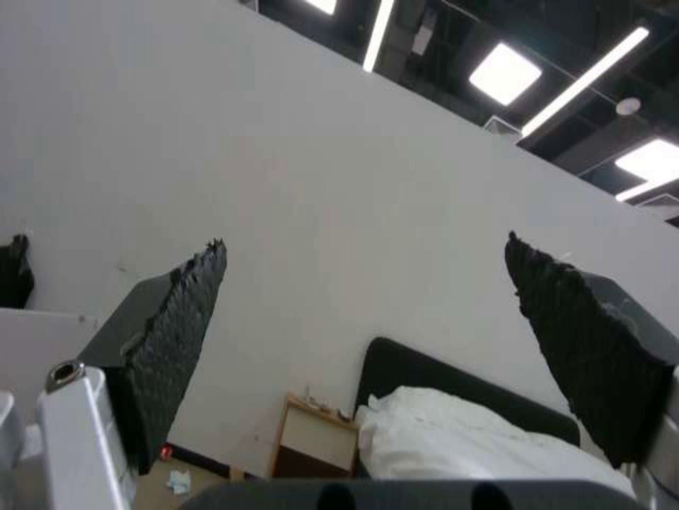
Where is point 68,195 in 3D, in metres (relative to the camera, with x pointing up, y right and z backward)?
(0.250, -1.501, -1.878)

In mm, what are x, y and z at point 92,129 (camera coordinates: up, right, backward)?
(533, -1411, -1932)

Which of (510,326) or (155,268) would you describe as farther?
(510,326)

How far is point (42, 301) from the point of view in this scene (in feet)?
5.852

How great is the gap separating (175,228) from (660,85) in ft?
16.589

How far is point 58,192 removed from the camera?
1.871 metres

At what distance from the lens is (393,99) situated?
222.9cm

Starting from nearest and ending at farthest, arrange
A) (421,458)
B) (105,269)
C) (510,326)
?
(421,458), (105,269), (510,326)

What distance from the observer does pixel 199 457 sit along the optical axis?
71.14 inches

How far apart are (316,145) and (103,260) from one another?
50.68 inches

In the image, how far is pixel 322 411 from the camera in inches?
67.32

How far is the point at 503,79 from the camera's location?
12.798 ft

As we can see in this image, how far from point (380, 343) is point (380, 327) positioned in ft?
0.254

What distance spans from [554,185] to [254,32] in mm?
2128

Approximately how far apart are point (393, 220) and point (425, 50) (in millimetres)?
3104

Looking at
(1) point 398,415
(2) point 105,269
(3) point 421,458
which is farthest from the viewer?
(2) point 105,269

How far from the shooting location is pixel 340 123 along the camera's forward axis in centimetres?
215.5

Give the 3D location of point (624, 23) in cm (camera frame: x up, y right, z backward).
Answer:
(176.4, 286.9, -349.4)

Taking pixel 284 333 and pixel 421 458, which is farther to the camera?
pixel 284 333

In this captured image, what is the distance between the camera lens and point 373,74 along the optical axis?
219.0 centimetres

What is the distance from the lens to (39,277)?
1799mm

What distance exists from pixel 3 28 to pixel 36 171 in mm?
640
